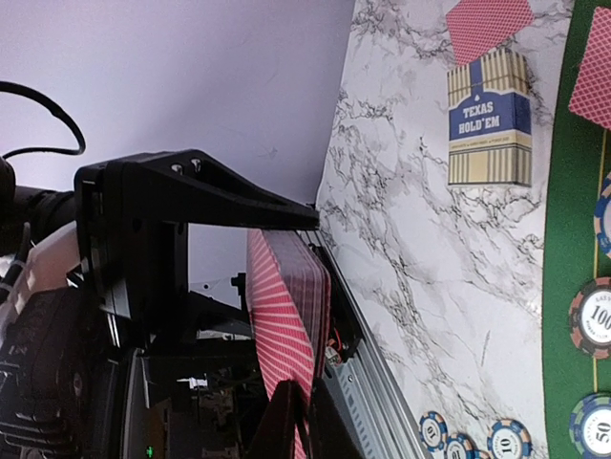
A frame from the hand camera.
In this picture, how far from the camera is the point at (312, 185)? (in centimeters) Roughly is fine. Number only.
63

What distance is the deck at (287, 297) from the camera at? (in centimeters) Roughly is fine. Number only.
10

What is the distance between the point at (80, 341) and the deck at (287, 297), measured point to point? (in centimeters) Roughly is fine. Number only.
7

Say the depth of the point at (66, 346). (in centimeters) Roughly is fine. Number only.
7

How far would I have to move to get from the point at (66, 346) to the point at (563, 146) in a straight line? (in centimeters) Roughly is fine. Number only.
24

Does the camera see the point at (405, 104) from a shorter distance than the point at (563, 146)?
nope

